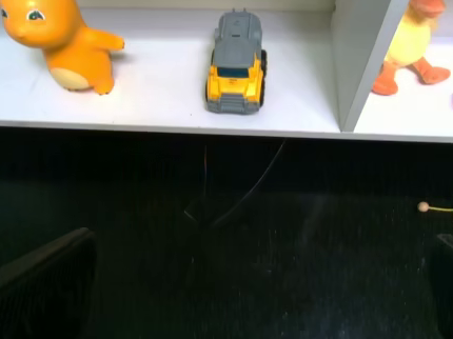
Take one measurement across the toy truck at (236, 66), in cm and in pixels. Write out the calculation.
Physical size ≈ 10.7 cm
Edge pixels: (233, 113), (241, 11)
Apparent size = √((241 − 233)² + (113 − 11)²) = 102 px
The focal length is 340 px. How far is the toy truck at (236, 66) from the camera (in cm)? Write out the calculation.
Depth = focal length × physical size ÷ apparent size = 340 × 10.7 ÷ 102 = 35.7 cm
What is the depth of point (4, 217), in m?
0.421
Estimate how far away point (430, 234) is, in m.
0.394
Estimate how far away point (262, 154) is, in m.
0.457
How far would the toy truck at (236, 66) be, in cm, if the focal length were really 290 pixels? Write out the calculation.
Depth = focal length × physical size ÷ apparent size = 290 × 10.7 ÷ 102 = 30.4 cm
